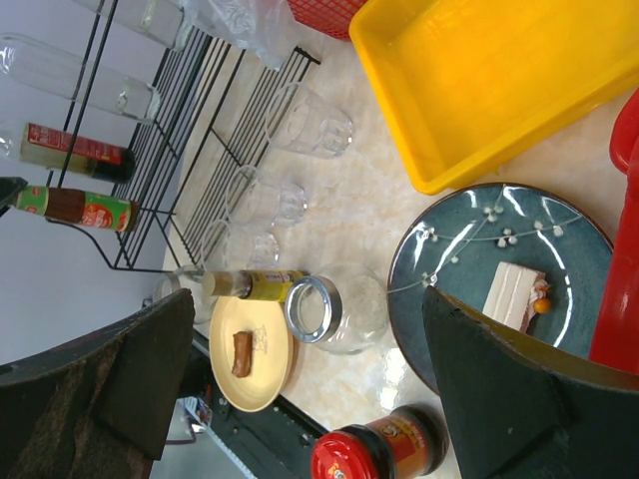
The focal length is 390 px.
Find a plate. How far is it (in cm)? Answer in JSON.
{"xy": [484, 225], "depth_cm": 37.7}
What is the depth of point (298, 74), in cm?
60.5
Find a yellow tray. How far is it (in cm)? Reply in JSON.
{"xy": [475, 79], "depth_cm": 40.9}
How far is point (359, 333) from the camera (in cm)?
41.9
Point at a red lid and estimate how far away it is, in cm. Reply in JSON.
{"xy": [340, 458], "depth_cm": 31.4}
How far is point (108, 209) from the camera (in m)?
0.592
